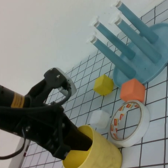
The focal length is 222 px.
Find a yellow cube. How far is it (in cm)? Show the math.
Pixel: (103, 84)
Opposite edges: (95, 79), (112, 91)
Apparent span = √((112 − 95)² + (91 − 79)²) = 21 px
True span ≈ 4.6 cm
Distance = focal length × true span / apparent span = 222 × 4.6 / 21 = 48.6 cm
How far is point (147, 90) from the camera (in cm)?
41.3
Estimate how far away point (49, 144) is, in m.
0.318
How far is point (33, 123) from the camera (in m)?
0.307
